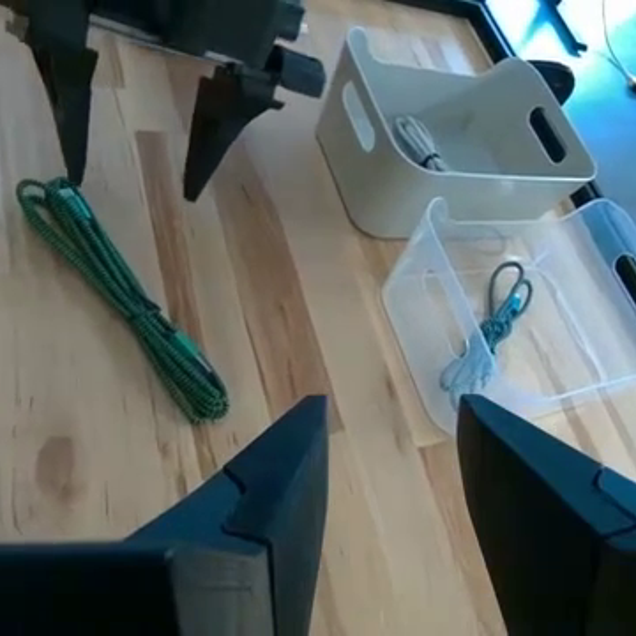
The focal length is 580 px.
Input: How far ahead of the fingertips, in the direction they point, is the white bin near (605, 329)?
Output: 14.1 inches
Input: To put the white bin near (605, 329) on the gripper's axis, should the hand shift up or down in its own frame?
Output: Down
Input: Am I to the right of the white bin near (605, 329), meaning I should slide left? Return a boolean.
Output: False
